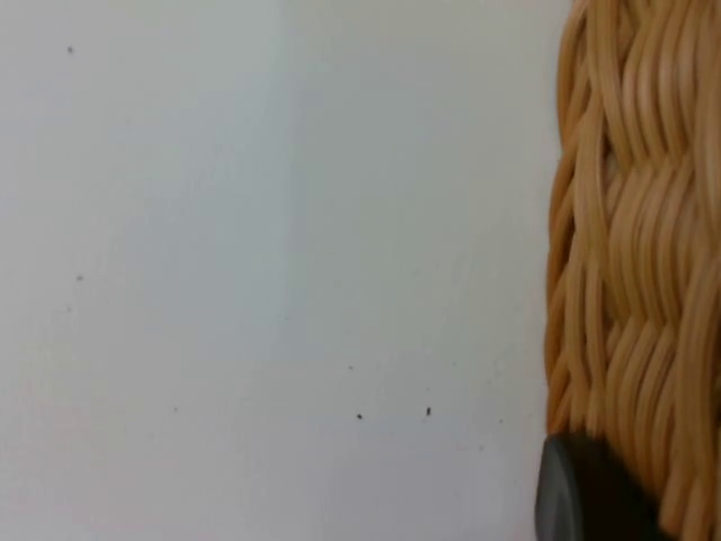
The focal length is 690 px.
lens-to-wicker at pixel (637, 283) distance (centimetres) ... 11
3D distance between the spot at (88, 435) and the spot at (463, 117) (centimetres) ... 8
measured depth of the spot at (95, 315) (centimetres) ... 11
